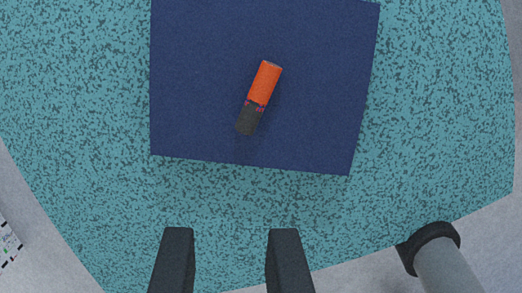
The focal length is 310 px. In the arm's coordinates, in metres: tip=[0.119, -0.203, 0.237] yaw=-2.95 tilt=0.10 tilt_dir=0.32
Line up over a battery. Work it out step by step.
Battery: pixel (257, 97)
Spot straight below the gripper: (250, 106)
Offset right in the image ~ 0.007 m
Offset up in the image ~ 0.009 m
Image right, in the arm's axes = (cos(yaw), sin(yaw)) = (cos(-2.95), sin(-2.95)) = (-0.982, -0.190)
Image up, in the arm's axes = (-sin(yaw), cos(yaw)) = (0.190, -0.982)
Move = offset right * image right + offset up * image up = 0.007 * (-0.982, -0.190) + 0.009 * (0.190, -0.982) = (-0.005, -0.010) m
Goal = tip + move = (0.119, -0.203) + (-0.005, -0.010) = (0.114, -0.213) m
Length of the move = sqrt((-0.005)**2 + (-0.010)**2) = 0.011 m
Lined up before moving (within 0.02 m)? 0.011 < 0.02, so yes
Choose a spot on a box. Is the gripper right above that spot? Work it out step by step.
Box: pixel (227, 58)
Spot straight below the gripper: (250, 106)
Offset right in the image ~ -0.021 m
Offset up in the image ~ 0.039 m
Image right, in the arm's axes = (cos(yaw), sin(yaw)) = (cos(-2.95), sin(-2.95)) = (-0.982, -0.190)
Image up, in the arm's axes = (-sin(yaw), cos(yaw)) = (0.190, -0.982)
Move = offset right * image right + offset up * image up = -0.021 * (-0.982, -0.190) + 0.039 * (0.190, -0.982) = (0.028, -0.034) m
Goal = tip + move = (0.119, -0.203) + (0.028, -0.034) = (0.147, -0.237) m
Length of the move = sqrt(0.028**2 + (-0.034)**2) = 0.044 m
Lined up (within 0.02 m)? 0.044 >= 0.02, so no
